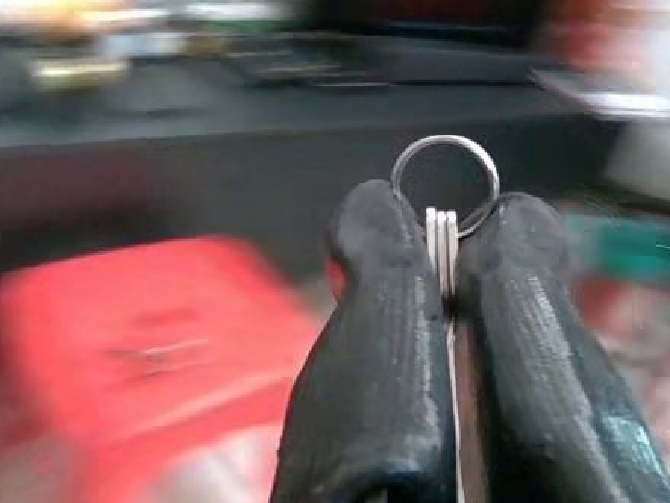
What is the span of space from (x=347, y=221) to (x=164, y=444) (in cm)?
56.6

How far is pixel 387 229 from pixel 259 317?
26.96 inches

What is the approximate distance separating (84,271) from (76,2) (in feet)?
1.419

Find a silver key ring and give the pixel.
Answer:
(440,231)

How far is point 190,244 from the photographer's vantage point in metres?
0.832

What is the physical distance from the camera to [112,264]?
2.530 ft

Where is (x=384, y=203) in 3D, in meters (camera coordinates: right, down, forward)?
(0.008, -0.007, 0.094)

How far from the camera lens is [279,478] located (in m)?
0.066

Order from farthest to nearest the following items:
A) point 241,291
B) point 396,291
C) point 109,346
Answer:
point 241,291 → point 109,346 → point 396,291

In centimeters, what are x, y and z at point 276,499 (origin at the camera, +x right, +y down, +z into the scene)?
(-0.6, 2.5, 6.6)

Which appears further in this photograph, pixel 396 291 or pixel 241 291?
pixel 241 291

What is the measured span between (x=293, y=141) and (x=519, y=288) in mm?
871

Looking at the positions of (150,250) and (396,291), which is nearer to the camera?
(396,291)

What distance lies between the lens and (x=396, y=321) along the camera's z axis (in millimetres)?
66

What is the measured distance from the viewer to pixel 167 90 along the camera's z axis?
89.6cm

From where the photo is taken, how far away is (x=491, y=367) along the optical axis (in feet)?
0.210

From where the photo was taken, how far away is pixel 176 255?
81.4cm

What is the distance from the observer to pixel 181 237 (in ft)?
2.978
